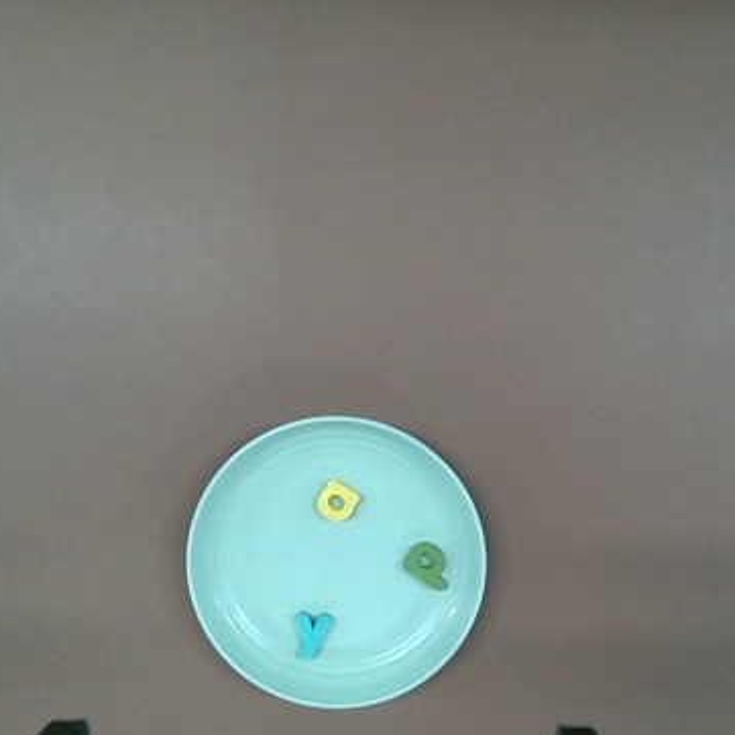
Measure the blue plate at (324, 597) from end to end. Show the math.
Physical span ≈ 19.7 cm
Opposite edges: (188, 562), (485, 562)
Span in pixels = 485 − 188 = 297 px
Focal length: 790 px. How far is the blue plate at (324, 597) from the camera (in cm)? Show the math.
Distance = focal length × physical span ÷ span in pixels = 790 × 19.7 ÷ 297 = 52.4 cm
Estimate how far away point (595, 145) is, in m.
0.51
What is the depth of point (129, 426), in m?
0.54
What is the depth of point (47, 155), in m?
0.52
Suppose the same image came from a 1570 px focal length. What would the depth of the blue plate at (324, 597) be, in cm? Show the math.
Distance = focal length × physical span ÷ span in pixels = 1570 × 19.7 ÷ 297 = 104.1 cm
